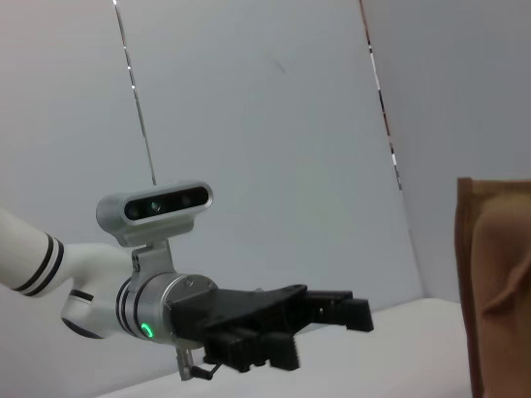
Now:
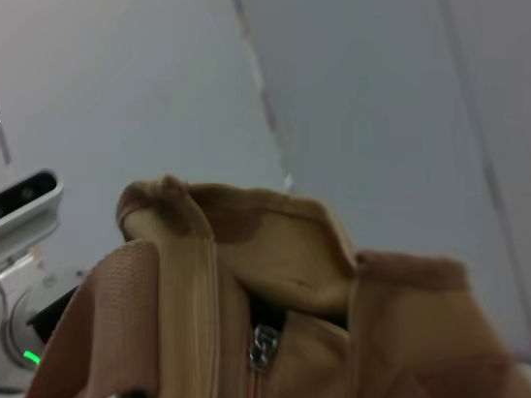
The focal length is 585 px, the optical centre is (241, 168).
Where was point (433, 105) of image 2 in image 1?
out of view
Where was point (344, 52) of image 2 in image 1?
[485, 17]
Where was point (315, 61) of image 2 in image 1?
[451, 26]
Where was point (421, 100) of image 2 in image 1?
out of view
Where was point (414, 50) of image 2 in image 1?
out of view
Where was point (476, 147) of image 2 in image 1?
out of view
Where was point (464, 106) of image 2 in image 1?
out of view
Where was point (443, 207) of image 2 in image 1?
out of view
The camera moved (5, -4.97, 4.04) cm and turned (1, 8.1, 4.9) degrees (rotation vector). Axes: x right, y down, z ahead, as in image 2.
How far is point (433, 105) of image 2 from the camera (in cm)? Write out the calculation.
In image 1: out of view, so can't triangulate
Depth: about 61.5 cm
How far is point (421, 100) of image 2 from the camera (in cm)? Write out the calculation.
In image 1: out of view, so can't triangulate
Depth: about 62.8 cm
